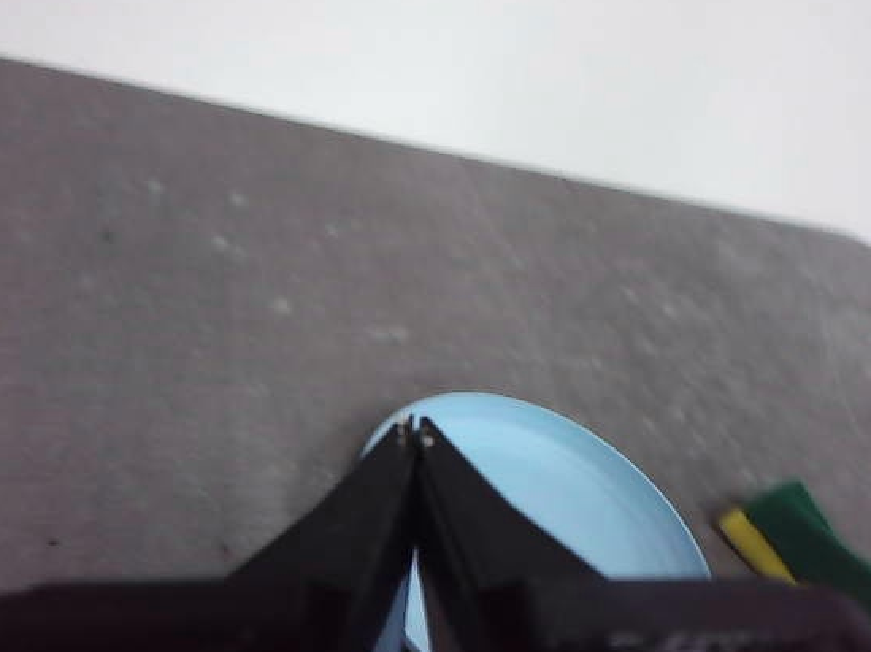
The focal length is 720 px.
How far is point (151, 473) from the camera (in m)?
0.358
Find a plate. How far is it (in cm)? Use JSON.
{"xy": [568, 481], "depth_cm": 44.0}
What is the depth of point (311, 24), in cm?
72.2
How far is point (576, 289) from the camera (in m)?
0.669
